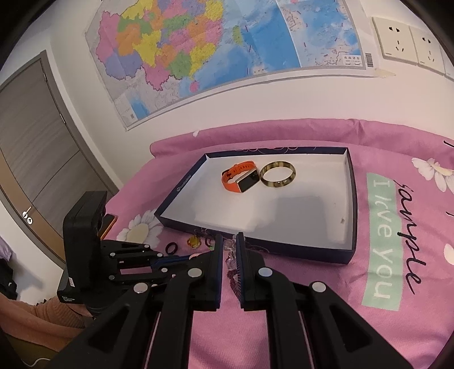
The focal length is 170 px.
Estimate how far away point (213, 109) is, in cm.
42.2
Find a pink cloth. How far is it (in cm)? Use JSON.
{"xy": [229, 337], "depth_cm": 13.3}
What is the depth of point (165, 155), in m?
0.61
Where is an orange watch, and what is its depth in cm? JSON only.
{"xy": [249, 178], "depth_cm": 27.8}
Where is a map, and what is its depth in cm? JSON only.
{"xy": [158, 54], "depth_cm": 33.8}
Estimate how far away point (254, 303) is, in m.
0.07
